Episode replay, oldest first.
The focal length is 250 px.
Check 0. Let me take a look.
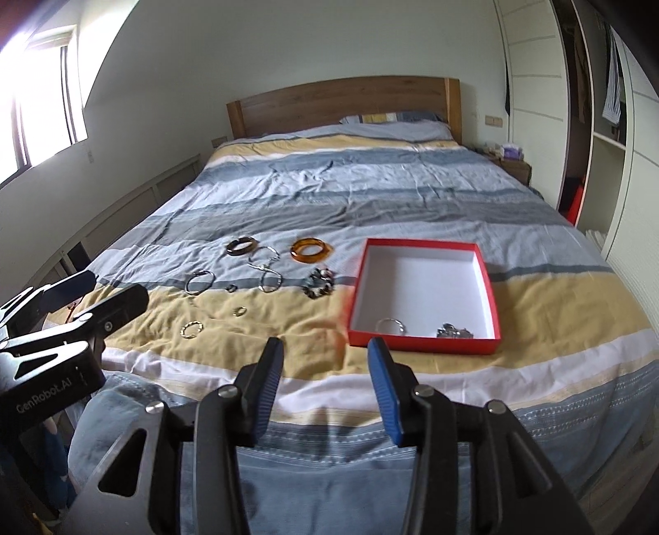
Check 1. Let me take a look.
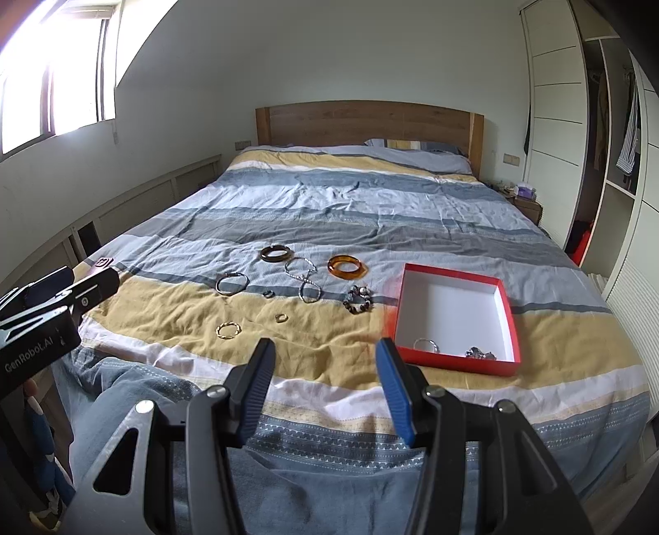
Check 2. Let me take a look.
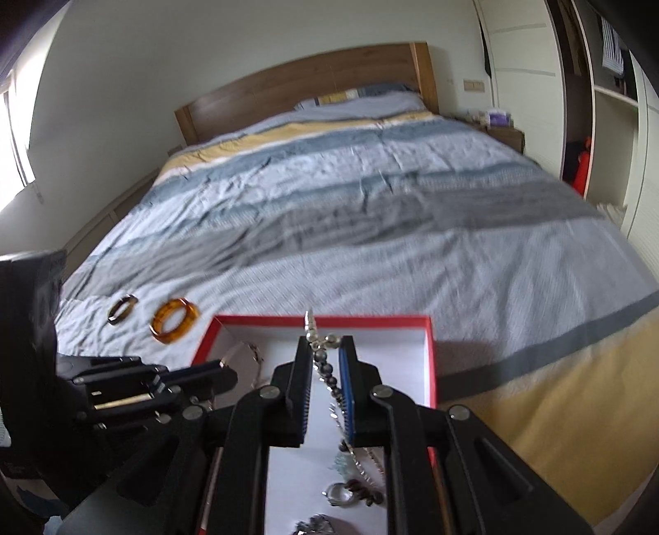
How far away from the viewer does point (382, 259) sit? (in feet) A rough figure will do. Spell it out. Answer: One foot
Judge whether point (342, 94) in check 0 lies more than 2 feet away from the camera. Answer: Yes
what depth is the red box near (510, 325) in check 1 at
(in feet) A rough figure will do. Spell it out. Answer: One foot
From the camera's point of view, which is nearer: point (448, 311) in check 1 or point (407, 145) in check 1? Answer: Point (448, 311) in check 1
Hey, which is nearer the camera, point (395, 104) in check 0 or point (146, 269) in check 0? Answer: Point (146, 269) in check 0
